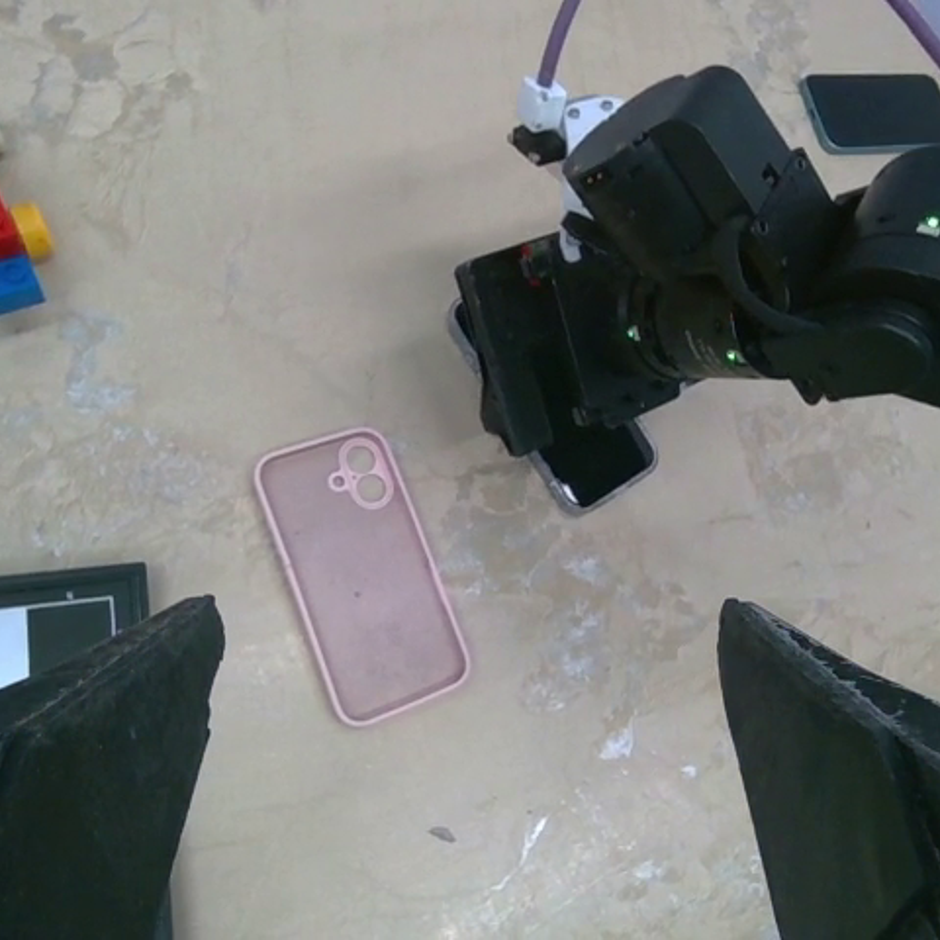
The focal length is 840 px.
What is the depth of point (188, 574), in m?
0.425
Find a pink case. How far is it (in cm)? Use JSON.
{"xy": [359, 568], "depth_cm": 45.3}
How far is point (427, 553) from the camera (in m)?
0.466
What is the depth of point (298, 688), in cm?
42.8
